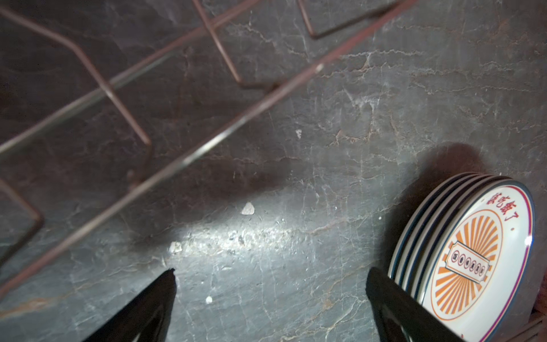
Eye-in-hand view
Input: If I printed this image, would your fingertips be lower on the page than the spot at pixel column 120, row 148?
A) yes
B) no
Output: A
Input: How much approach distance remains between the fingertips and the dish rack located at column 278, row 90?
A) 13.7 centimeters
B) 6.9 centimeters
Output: B
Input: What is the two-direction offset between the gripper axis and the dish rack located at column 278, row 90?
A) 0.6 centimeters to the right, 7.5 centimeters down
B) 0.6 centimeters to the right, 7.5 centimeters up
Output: B
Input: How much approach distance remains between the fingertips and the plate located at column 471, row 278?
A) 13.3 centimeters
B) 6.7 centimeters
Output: B
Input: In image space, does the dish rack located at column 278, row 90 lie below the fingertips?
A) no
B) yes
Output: A
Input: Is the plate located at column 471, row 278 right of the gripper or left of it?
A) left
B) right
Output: B
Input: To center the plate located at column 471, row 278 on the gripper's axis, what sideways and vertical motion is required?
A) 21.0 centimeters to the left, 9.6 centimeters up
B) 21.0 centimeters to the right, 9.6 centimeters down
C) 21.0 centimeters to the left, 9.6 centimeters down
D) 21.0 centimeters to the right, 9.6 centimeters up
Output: B
